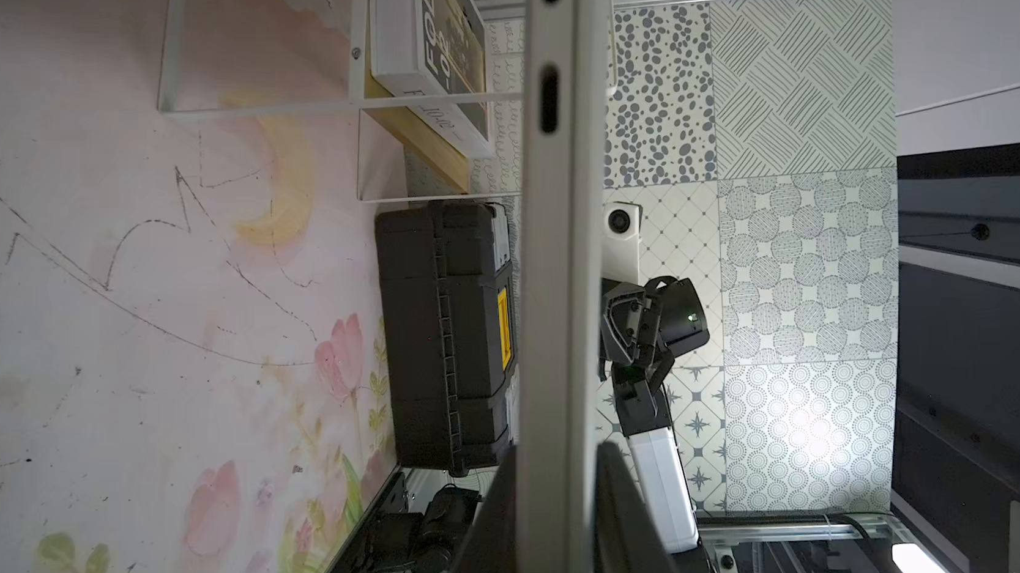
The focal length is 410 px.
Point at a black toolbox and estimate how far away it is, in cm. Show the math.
Location: (444, 284)
Edges: (439, 202), (463, 472)
Size in pixels = sqrt((463 - 439)^2 + (472 - 202)^2) = 271 px
True size ≈ 40.2 cm
Distance from the camera = focal length * true size / size in pixels = 410 * 40.2 / 271 = 60.8 cm
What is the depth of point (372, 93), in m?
0.334
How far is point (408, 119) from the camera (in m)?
0.403
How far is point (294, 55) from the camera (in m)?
0.485
